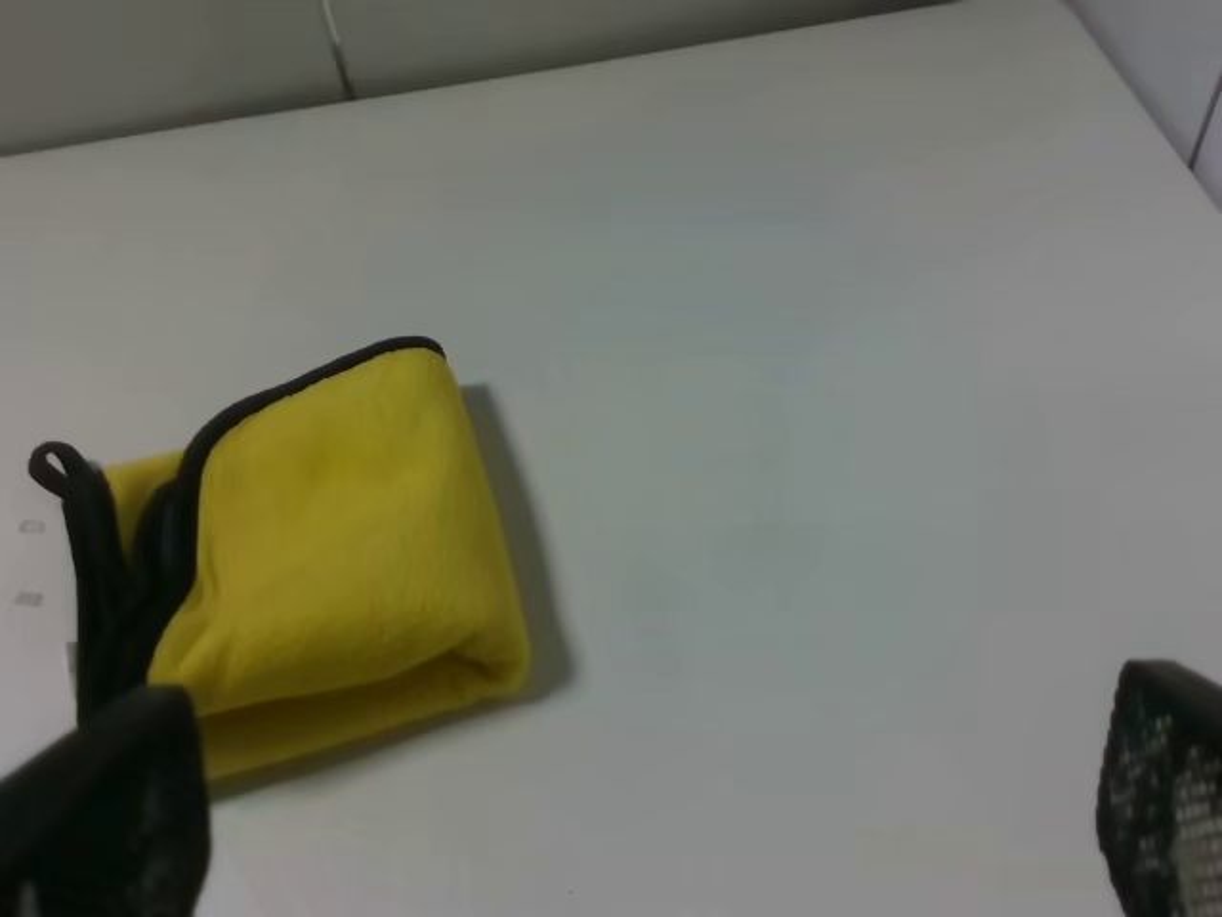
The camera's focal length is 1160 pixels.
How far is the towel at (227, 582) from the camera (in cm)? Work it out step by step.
Actual size ≈ 15.6 cm
Endpoints: (79, 627), (492, 504)
Size in the image = √((492 − 79)² + (627 − 504)²) = 431 px
Distance = focal length × actual size / size in the image = 1160 × 15.6 / 431 = 42.0 cm
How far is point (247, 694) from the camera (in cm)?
39.8
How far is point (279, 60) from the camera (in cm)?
68.9
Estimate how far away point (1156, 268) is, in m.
0.558
